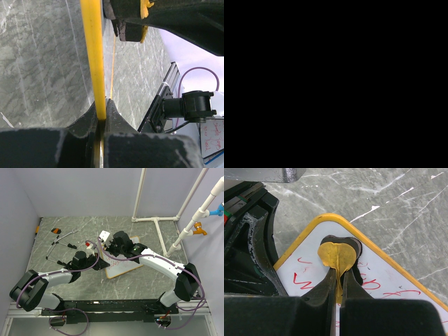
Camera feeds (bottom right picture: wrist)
Relative to the camera, the red writing seen at column 371, row 285 sits at a depth of 17.5 centimeters.
The range from the camera to the point at column 225, row 192 is 10.7 centimeters.
The distance between the lens and the point at column 347, row 190 is 33.5 centimeters.
The segment joining the point at column 225, row 192 and the red writing seen at column 371, row 285 has a length of 15.6 centimeters.
distance from the point at column 328, row 264 to the point at column 254, row 224 is roughly 6.4 centimeters
